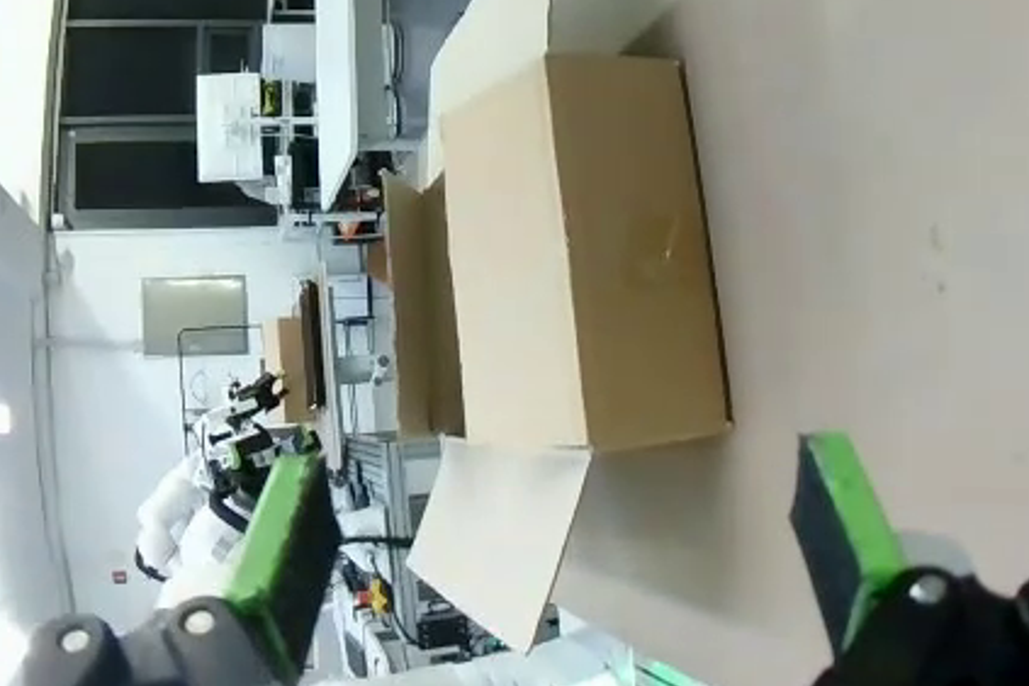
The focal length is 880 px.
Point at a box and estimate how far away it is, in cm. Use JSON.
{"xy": [585, 305], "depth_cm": 51.5}
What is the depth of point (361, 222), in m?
5.07
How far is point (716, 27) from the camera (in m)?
0.54
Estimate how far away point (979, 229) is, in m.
0.35
